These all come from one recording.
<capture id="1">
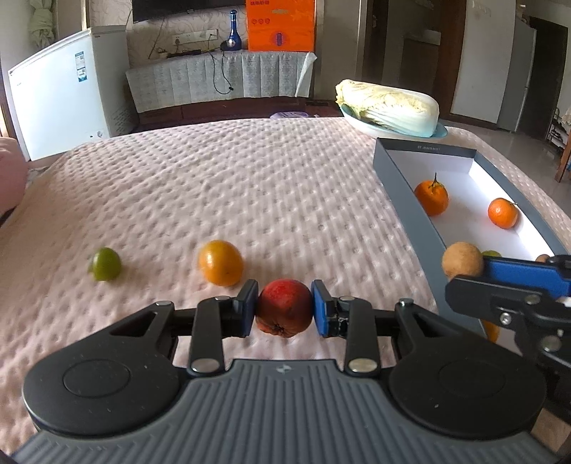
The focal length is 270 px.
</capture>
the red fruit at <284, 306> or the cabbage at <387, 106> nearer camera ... the red fruit
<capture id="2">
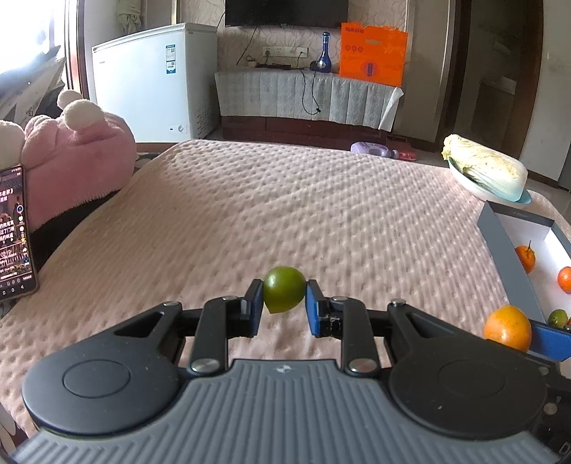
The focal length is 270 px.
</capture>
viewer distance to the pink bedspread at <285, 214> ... 33.4 cm
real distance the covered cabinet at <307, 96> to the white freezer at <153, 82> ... 102.7 cm
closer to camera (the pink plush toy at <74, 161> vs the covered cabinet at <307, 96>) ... the pink plush toy
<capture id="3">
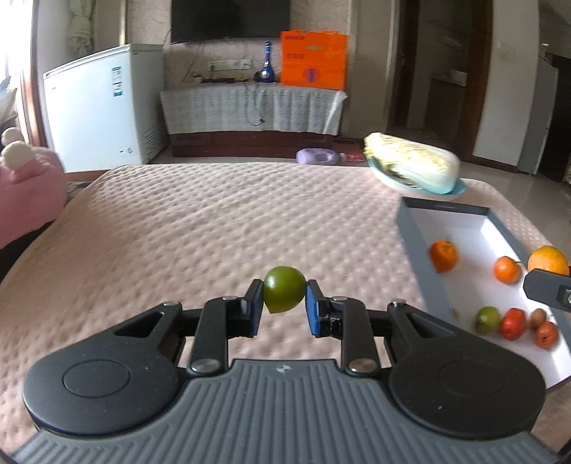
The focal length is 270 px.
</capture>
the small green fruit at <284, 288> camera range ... 14.8 cm
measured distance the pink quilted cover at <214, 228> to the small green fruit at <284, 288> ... 22.4 cm
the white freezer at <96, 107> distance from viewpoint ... 132.1 cm
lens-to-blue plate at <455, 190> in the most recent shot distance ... 43.9 cm
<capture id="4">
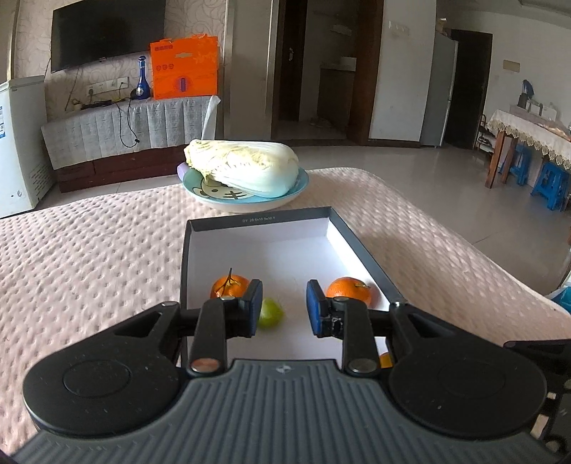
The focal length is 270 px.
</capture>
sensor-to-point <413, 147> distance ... 285.9 cm
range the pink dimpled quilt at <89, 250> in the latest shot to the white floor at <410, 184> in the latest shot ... 205.4 cm
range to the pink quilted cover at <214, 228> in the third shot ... 34.9 cm
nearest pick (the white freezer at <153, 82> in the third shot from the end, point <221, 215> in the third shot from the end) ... point <221, 215> in the third shot from the end
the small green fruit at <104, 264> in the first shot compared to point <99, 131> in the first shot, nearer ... the small green fruit at <104, 264> in the first shot
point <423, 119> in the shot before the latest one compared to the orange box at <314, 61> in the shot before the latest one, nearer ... the orange box at <314, 61> in the shot before the latest one
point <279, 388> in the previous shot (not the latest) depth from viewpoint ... 5.1 cm
